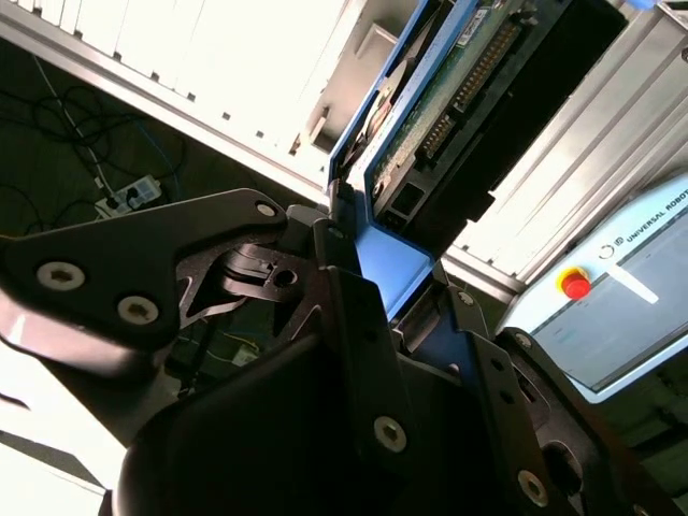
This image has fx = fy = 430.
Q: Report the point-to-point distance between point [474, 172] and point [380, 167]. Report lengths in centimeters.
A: 4.7
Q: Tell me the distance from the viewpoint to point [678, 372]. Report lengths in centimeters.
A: 172.7
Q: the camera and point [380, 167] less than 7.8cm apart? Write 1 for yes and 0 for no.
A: 0
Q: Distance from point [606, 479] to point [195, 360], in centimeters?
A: 173.3
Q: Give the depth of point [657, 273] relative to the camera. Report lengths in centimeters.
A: 50.3
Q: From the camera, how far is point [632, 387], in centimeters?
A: 179.2
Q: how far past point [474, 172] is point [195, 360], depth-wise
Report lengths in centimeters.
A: 154.1
